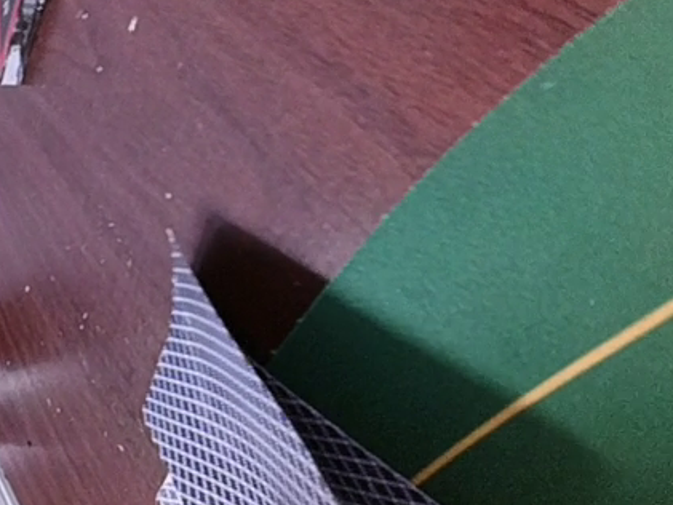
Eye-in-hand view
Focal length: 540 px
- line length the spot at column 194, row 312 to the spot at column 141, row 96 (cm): 6.1
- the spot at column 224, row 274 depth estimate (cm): 11.7
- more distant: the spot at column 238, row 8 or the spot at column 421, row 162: spot at column 238, row 8
